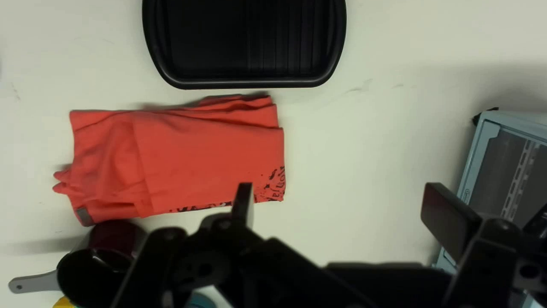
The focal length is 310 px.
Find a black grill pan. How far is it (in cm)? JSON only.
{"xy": [243, 82], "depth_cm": 42.8}
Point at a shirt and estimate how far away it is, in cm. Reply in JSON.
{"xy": [205, 158], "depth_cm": 46.1}
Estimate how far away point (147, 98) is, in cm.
44.3
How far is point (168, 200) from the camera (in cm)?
48.9
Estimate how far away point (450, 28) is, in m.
0.456
